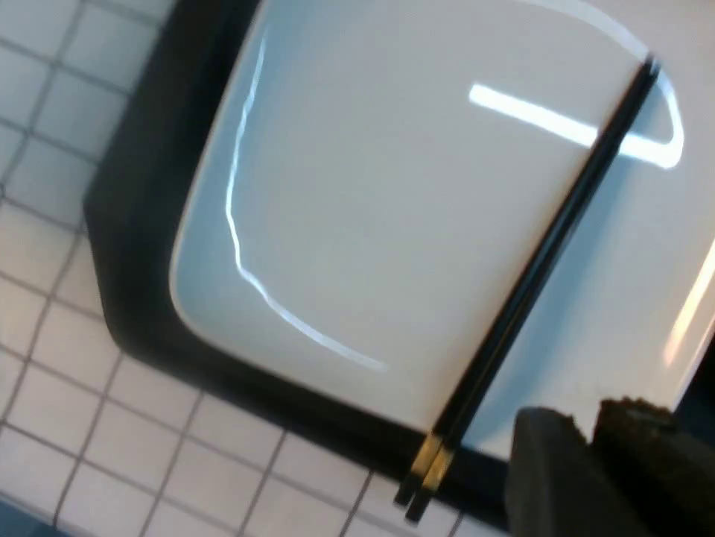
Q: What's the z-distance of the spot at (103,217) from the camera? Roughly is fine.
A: ~31 cm
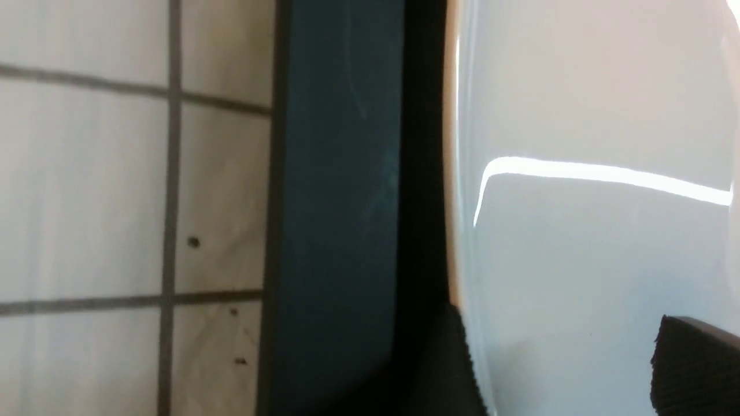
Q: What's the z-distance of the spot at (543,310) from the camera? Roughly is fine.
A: ~14 cm
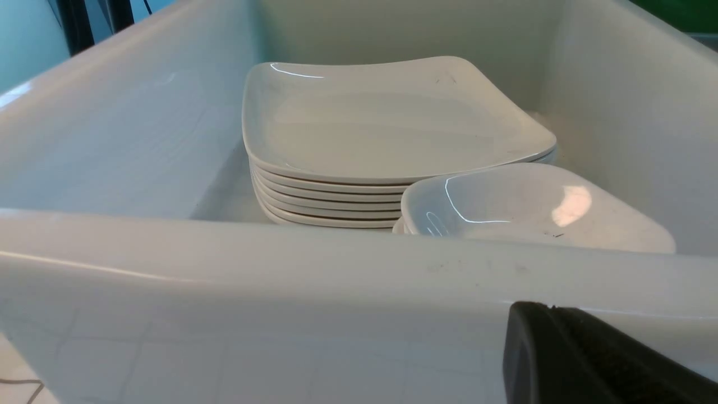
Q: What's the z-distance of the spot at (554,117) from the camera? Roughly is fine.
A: ~56 cm
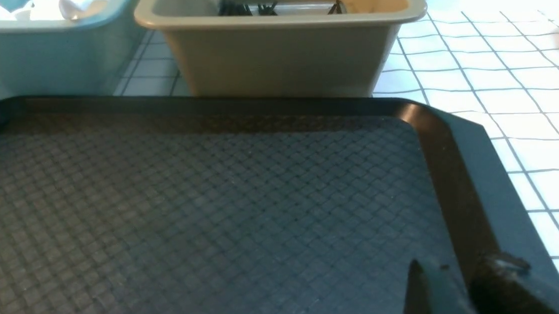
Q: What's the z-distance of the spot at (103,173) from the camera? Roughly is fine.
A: ~36 cm
